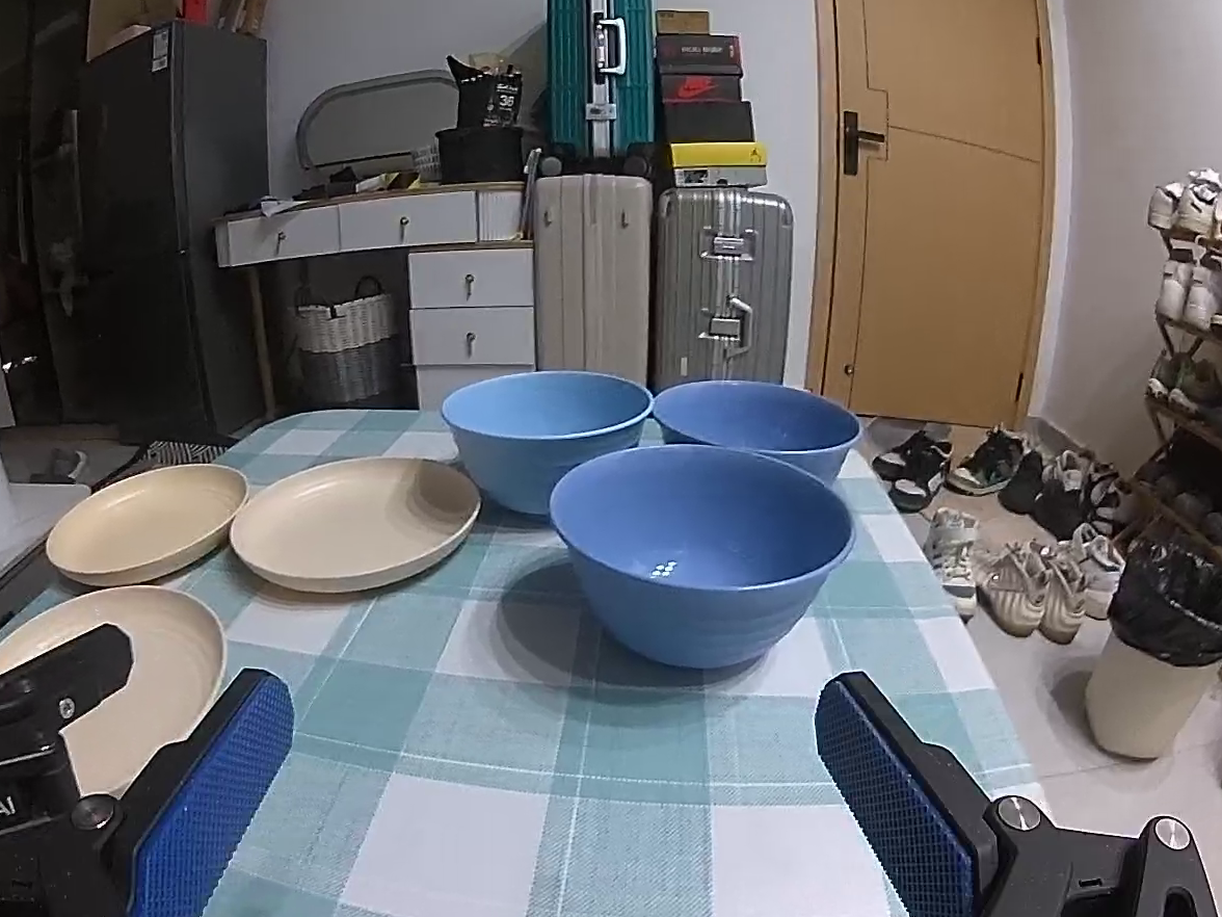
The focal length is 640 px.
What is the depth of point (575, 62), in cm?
134.6
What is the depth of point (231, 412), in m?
1.94
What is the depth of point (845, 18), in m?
1.47
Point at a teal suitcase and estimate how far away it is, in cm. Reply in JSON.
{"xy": [603, 31], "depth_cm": 129.2}
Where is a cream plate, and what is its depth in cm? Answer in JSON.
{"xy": [366, 524], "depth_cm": 49.9}
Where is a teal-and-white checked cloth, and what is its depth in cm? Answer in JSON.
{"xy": [538, 875], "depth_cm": 23.3}
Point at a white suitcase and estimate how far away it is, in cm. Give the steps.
Pixel: (590, 224)
Edges: (535, 278), (650, 279)
Apparent size = √((650 - 535)² + (279 - 278)²) = 115 px
Actual size ≈ 29.1 cm
Depth = focal length × actual size / apparent size = 640 × 29.1 / 115 = 161.9 cm
